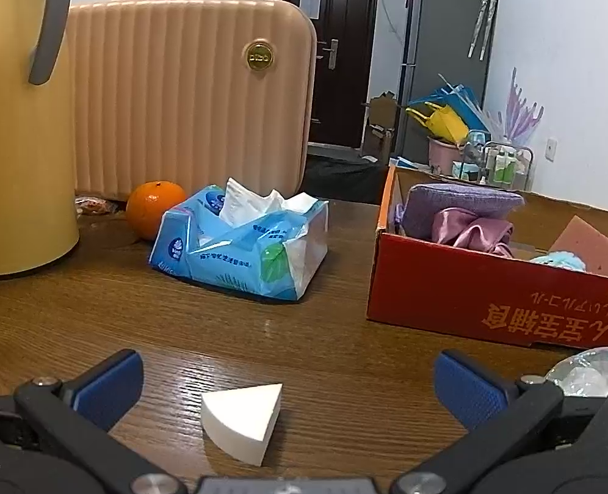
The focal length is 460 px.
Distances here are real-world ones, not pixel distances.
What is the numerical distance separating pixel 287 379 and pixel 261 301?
0.297ft

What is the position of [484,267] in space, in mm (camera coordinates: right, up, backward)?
(122, -14, -291)

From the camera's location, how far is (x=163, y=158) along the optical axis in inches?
17.83

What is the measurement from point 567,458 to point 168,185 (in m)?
0.405

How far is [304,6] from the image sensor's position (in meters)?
4.147

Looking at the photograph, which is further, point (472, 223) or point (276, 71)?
point (276, 71)

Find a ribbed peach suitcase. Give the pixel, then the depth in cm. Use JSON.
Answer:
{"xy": [195, 96], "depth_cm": 42.6}

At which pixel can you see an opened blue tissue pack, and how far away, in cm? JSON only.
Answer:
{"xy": [243, 249], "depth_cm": 33.9}

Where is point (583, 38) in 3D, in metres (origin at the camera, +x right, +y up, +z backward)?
(1.069, 0.784, -1.368)

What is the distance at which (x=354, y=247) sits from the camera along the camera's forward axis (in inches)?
17.99

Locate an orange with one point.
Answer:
(155,209)

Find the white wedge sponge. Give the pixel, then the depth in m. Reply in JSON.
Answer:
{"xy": [245, 419], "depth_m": 0.203}

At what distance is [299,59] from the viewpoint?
0.413 metres

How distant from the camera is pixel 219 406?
0.208 meters

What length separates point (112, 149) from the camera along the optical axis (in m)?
0.453

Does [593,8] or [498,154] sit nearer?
[593,8]

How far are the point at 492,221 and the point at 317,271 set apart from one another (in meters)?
0.154

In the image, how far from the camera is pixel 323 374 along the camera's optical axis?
27.1cm

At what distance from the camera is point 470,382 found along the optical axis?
11.4 centimetres

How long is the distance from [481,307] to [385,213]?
99mm
